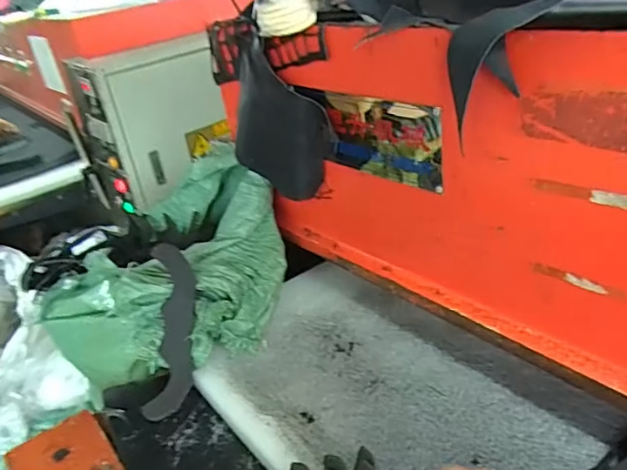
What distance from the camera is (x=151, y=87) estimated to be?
123.0 cm

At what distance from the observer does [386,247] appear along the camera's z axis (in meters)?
0.771

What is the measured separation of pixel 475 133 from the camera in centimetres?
55.6

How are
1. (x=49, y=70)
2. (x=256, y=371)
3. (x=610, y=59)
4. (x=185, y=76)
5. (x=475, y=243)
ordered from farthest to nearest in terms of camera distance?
(x=49, y=70) > (x=185, y=76) > (x=256, y=371) > (x=475, y=243) > (x=610, y=59)

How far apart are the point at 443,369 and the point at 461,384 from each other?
0.104 feet

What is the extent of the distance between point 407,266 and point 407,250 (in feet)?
0.080

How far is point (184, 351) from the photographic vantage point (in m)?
0.748

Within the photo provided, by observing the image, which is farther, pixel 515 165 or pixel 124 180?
pixel 124 180

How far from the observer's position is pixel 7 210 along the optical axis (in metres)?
1.563

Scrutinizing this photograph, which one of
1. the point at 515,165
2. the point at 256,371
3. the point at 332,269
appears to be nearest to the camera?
the point at 515,165

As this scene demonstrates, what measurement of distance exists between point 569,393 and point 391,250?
28.3 centimetres

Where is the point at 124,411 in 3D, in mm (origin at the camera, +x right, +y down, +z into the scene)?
(-251, 235, 723)

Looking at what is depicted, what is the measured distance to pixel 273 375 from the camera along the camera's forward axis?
2.382 feet

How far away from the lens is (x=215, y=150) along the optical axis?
983 mm

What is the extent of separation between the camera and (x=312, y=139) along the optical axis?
2.537 feet

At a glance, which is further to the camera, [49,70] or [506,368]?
[49,70]

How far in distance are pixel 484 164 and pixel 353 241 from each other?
297 mm

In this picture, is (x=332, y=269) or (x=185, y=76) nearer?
(x=332, y=269)

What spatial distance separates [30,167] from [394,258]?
140.3cm

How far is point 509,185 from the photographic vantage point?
0.553 metres

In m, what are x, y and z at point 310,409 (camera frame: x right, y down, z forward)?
(-0.004, 0.215, 0.667)

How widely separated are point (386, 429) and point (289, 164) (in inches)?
15.82

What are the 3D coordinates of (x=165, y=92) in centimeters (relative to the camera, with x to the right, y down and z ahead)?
(-34.0, -32.8, 125.1)
